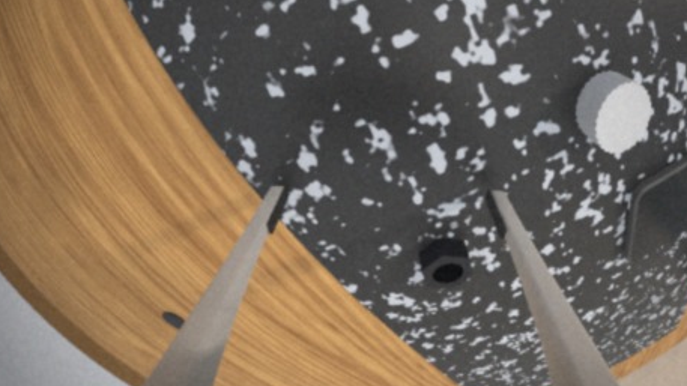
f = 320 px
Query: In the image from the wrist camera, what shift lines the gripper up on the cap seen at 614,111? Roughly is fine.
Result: 10 centimeters to the right and 5 centimeters up in the gripper's own frame.
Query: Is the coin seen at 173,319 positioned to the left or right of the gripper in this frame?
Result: Pretty sure it's left.
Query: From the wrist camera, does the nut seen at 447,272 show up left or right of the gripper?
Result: Looks like right.
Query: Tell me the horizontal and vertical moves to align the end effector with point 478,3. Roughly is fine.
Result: 3 centimeters to the right and 8 centimeters up in the gripper's own frame.
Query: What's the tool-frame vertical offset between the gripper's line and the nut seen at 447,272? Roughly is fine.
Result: Offset is 5 centimeters down.
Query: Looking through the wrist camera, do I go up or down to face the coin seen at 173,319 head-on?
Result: I'd say down.
